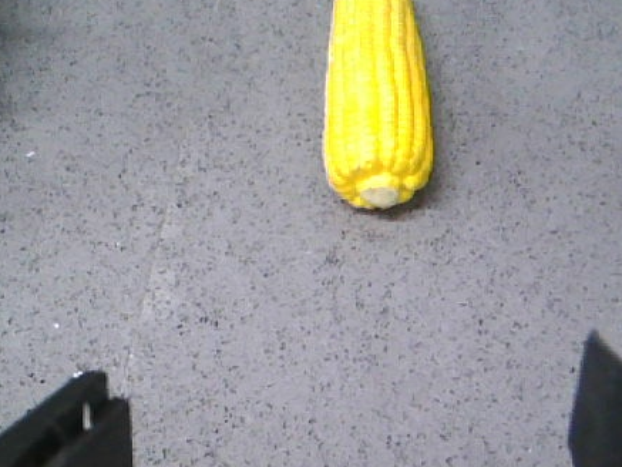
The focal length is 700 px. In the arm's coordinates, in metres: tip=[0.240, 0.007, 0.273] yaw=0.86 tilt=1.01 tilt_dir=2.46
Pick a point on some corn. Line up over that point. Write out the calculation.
Corn: at (379, 76)
Where the gripper would land: below the picture
Gap right in the picture ≈ 0.011 m
Gap up in the picture ≈ 0.209 m
Picture right, in the arm's axes = (cos(yaw), sin(yaw)) = (cos(0.86), sin(0.86)) = (0.652, 0.758)
Picture up, in the arm's axes = (-sin(yaw), cos(yaw)) = (-0.758, 0.652)
Move = gap right × picture right + gap up × picture up = 0.011 × (0.652, 0.758) + 0.209 × (-0.758, 0.652) = (-0.151, 0.145) m
Target = tip + move = (0.240, 0.007) + (-0.151, 0.145) = (0.089, 0.152) m
Distance to move = √((-0.151)² + 0.145²) = 0.209 m
Already lined up (within 0.02 m)? 0.209 ≥ 0.02, so no
